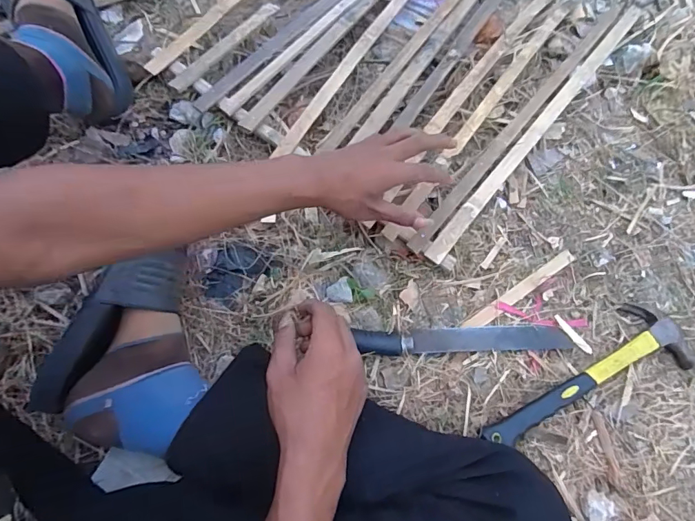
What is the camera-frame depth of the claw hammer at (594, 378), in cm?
49.2
